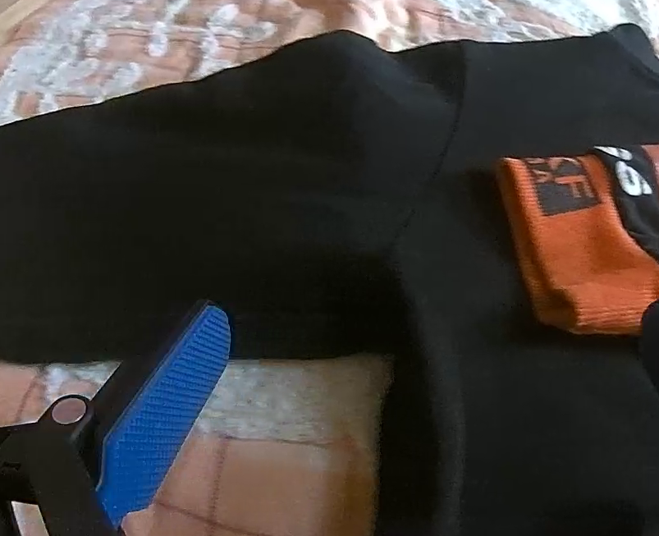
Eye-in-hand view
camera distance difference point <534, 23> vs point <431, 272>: 4.6in
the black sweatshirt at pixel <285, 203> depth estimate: 7.7in
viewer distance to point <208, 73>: 9.9in
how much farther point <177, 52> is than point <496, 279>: 3.2in
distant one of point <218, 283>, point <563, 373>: point <218, 283>
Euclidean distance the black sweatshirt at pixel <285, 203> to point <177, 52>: 5.3in
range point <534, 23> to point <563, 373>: 9.6in
